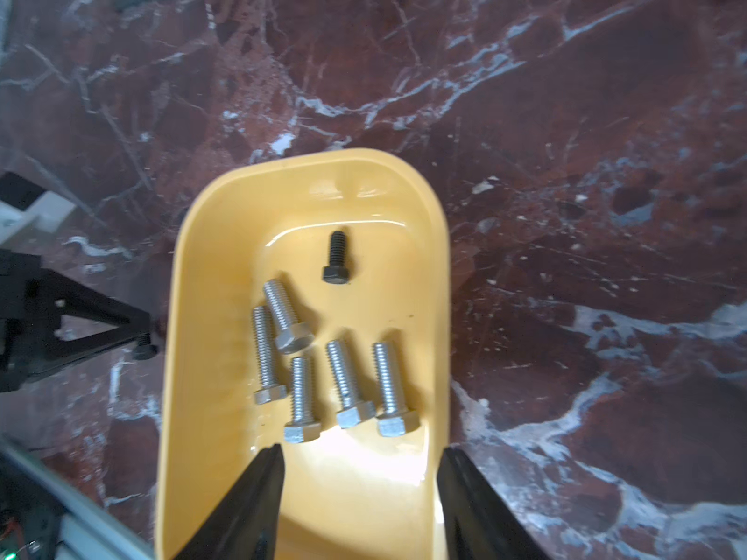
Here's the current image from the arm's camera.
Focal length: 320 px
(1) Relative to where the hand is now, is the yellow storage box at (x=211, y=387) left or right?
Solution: It's left for the yellow storage box at (x=211, y=387).
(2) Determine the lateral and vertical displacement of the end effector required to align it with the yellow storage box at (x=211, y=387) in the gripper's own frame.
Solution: It's 101 millimeters to the left and 67 millimeters down.
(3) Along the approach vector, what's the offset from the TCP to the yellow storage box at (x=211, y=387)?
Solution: Around 98 millimeters to go.
